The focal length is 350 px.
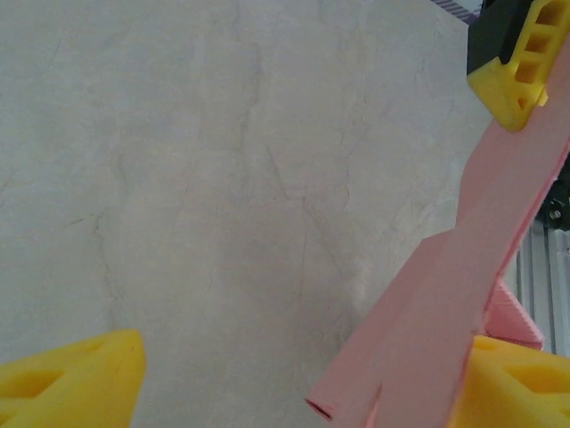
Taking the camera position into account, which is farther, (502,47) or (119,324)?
(119,324)

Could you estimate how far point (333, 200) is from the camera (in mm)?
365

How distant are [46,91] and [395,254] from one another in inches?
14.36

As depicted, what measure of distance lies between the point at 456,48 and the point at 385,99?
223 mm

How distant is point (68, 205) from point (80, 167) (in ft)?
0.117

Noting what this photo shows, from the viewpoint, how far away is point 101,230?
0.276 m

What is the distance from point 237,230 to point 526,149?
224 millimetres

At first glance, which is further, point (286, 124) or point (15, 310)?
point (286, 124)

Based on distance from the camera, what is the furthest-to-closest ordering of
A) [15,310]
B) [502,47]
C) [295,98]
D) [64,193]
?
[295,98], [64,193], [15,310], [502,47]

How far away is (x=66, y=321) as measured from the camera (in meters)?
0.245

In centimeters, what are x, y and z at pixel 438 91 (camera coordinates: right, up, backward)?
(23.0, 17.9, -50.3)

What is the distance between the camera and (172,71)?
35.7 centimetres

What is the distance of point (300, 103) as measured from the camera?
15.76 inches

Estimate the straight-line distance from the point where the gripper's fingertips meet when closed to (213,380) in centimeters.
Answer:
19.9

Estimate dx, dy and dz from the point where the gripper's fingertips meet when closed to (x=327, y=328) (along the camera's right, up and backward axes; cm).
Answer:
(4.1, -6.5, -21.7)

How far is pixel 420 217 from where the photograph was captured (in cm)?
39.8

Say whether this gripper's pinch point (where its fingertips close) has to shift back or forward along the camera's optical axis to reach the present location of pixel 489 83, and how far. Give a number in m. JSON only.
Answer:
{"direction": "forward", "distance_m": 0.080}

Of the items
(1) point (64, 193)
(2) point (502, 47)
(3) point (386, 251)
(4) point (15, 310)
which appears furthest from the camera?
(3) point (386, 251)

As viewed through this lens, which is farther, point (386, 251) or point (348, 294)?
point (386, 251)

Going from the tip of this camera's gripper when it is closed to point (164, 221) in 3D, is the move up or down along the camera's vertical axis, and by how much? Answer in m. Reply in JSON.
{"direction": "up", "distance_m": 0.030}

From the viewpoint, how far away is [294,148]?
0.373 m

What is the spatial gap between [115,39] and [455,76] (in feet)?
1.557

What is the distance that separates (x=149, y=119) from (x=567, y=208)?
0.551 m

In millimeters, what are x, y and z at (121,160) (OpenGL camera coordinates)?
(-138, 47, -303)

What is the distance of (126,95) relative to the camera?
0.328 m

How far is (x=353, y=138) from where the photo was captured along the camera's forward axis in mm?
408

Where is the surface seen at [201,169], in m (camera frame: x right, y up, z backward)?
(-0.073, 0.042, -0.326)
